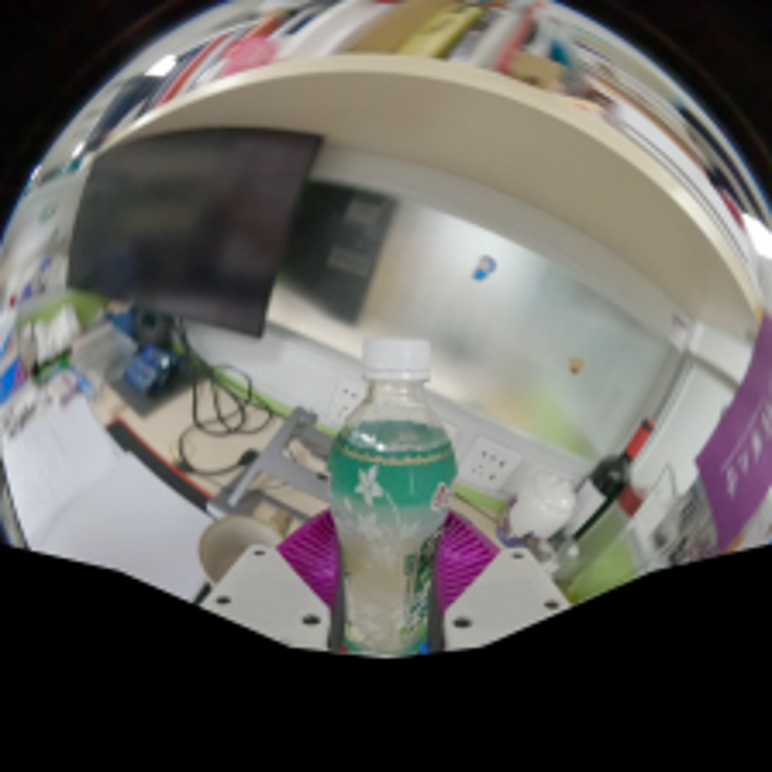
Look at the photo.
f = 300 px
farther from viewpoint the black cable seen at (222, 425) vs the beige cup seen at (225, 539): black cable
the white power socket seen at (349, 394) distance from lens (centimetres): 48
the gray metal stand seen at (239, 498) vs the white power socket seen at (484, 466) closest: gray metal stand
